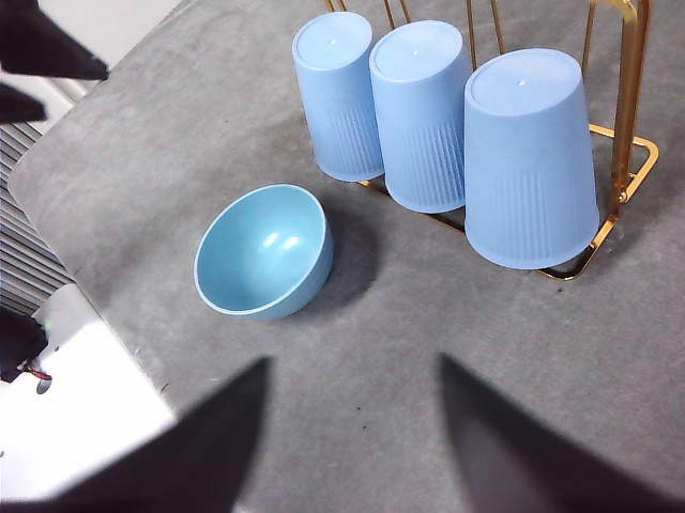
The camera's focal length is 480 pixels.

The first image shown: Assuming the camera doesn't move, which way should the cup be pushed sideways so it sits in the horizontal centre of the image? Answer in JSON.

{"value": "left"}

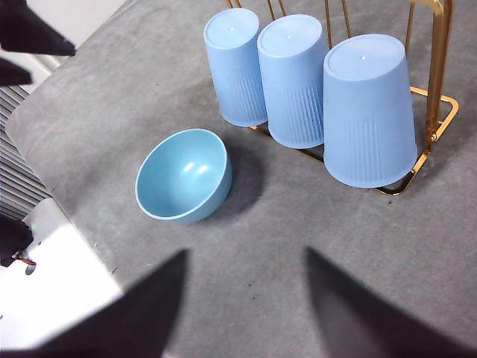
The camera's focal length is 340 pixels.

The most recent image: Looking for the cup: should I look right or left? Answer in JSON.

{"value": "right"}

